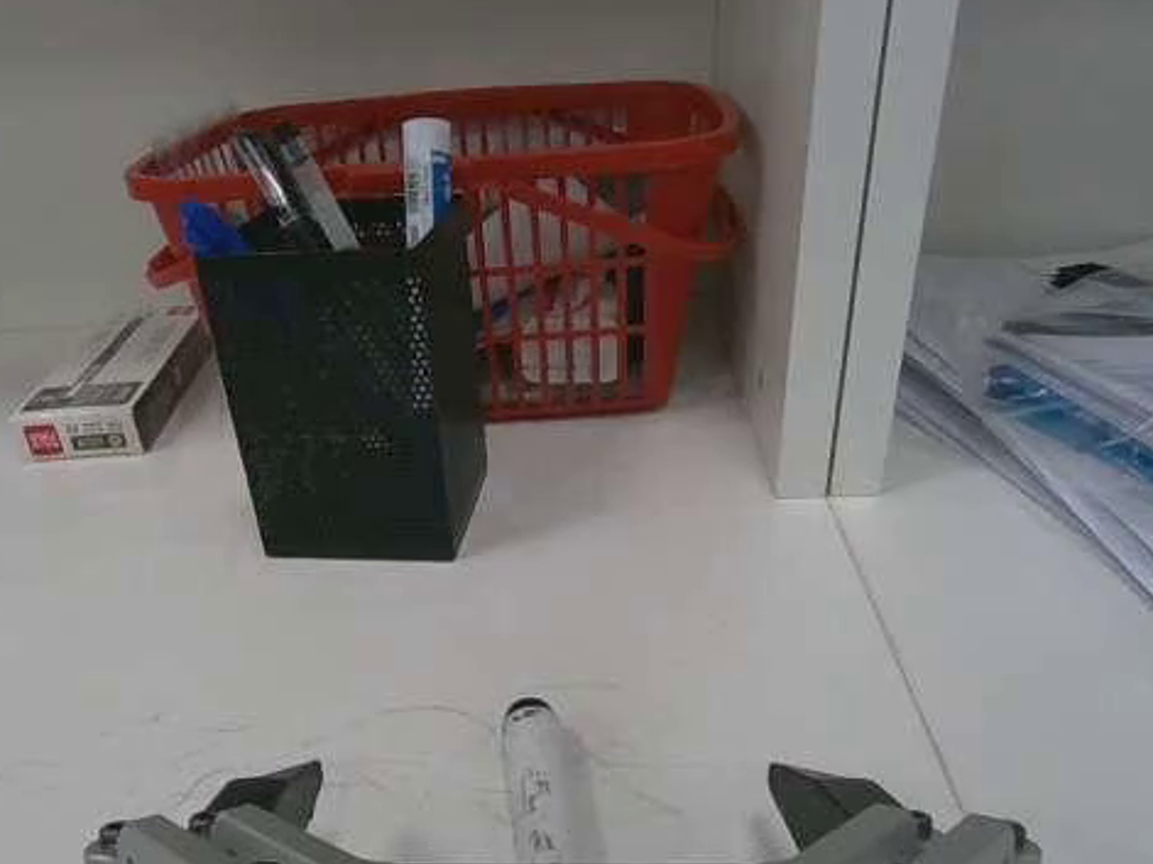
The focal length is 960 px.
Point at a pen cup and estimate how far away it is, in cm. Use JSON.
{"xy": [336, 368], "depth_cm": 30.2}
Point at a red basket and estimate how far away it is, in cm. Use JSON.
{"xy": [561, 175], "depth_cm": 35.1}
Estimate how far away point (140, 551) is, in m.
0.36
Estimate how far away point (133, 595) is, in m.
0.33
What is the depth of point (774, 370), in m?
0.35
